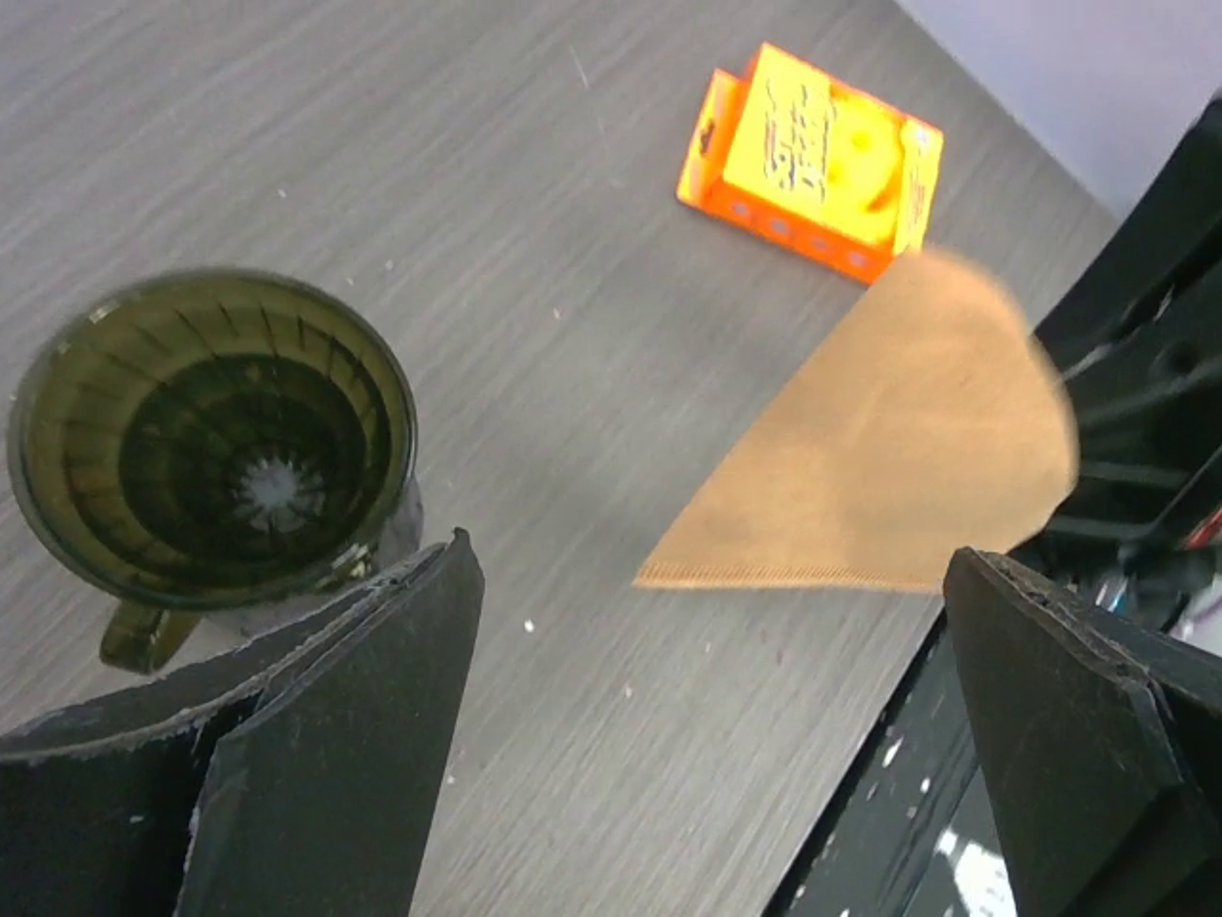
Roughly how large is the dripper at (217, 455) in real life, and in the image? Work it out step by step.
Physical size ≈ 10.4 cm
Endpoints: (141, 280), (280, 599)
Size in pixels = sqrt((280 - 141)^2 + (599 - 280)^2) = 348 px
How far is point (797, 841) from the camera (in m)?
0.449
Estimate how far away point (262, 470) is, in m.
0.318
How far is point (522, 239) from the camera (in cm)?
47.1
